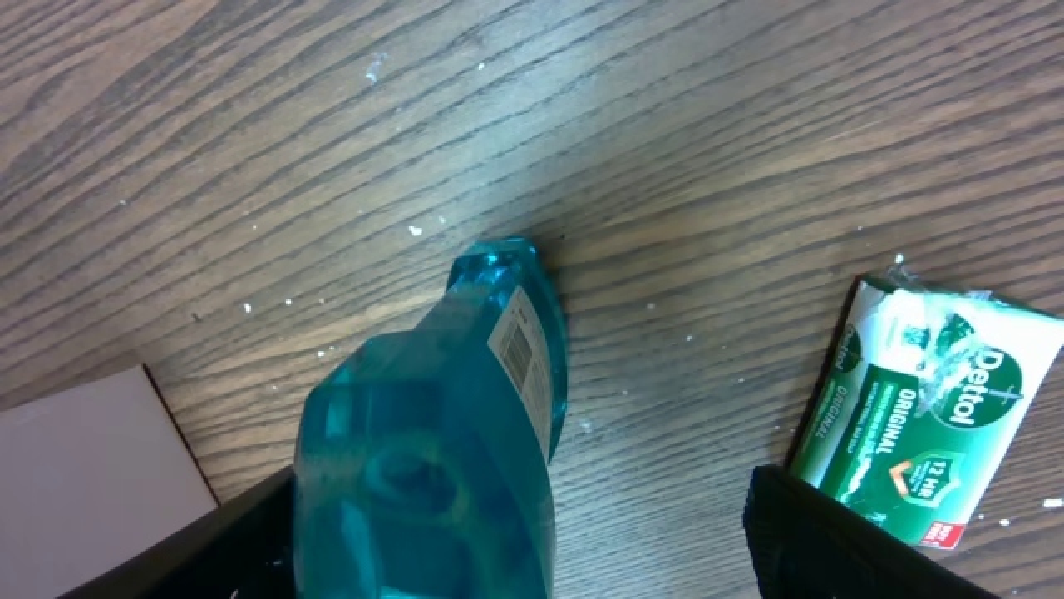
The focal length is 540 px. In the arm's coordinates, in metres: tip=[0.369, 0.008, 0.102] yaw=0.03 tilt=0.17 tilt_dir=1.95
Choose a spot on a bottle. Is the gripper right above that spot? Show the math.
Bottle: pixel (441, 435)
Going straight down, the gripper lands at: (526, 495)
Offset right in the picture ≈ -0.010 m
Offset up in the picture ≈ 0.021 m
Picture right, in the arm's axes = (cos(yaw), sin(yaw)) = (cos(0.03), sin(0.03)) = (1.000, 0.030)
Picture up, in the arm's axes = (-sin(yaw), cos(yaw)) = (-0.030, 1.000)
Move = offset right * picture right + offset up * picture up = -0.010 * (1.000, 0.030) + 0.021 * (-0.030, 1.000) = (-0.011, 0.021) m
Goal = tip + move = (0.369, 0.008) + (-0.011, 0.021) = (0.358, 0.029) m
Distance to move = sqrt((-0.011)^2 + 0.021^2) = 0.024 m
Lined up (within 0.02 m)? 0.024 >= 0.02, so no
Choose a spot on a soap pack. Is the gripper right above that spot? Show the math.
Soap pack: pixel (923, 418)
Going straight down, the gripper lands at: (526, 495)
Offset right in the picture ≈ 0.121 m
Offset up in the picture ≈ -0.024 m, ignoring height (the point only appears above the landing spot because of the viewpoint)
Picture right, in the arm's axes = (cos(yaw), sin(yaw)) = (cos(0.03), sin(0.03)) = (1.000, 0.030)
Picture up, in the arm's axes = (-sin(yaw), cos(yaw)) = (-0.030, 1.000)
Move = offset right * picture right + offset up * picture up = 0.121 * (1.000, 0.030) + (-0.024) * (-0.030, 1.000) = (0.122, -0.020) m
Goal = tip + move = (0.369, 0.008) + (0.122, -0.020) = (0.491, -0.012) m
Distance to move = sqrt(0.122^2 + (-0.020)^2) = 0.124 m
Lined up (within 0.02 m)? 0.124 >= 0.02, so no
